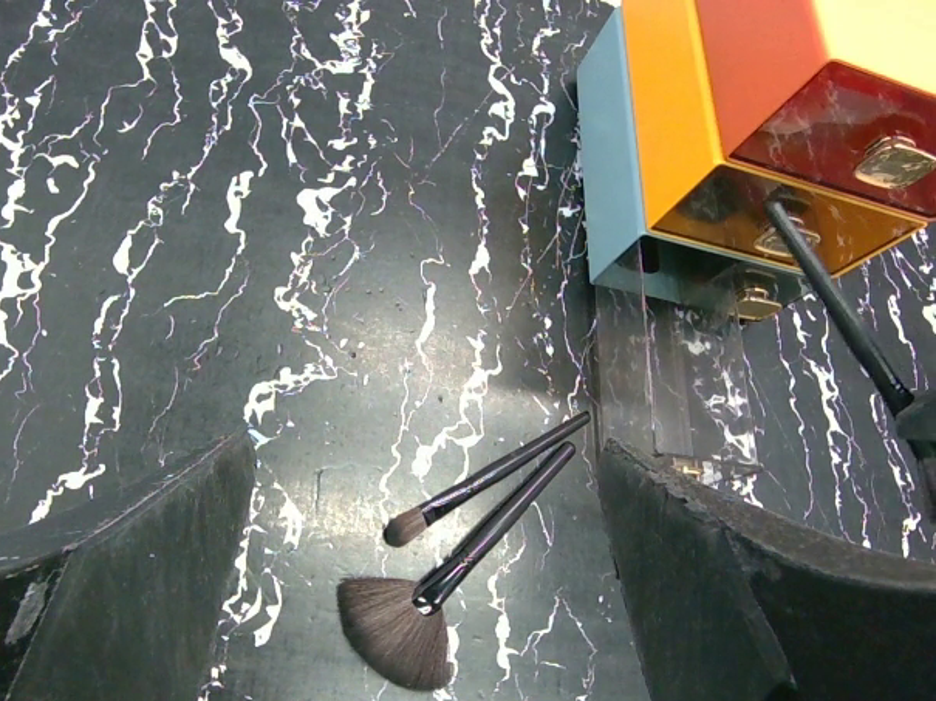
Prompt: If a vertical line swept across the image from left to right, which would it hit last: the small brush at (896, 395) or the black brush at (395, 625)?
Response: the small brush

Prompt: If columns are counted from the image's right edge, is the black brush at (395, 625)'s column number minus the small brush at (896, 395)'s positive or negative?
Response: positive

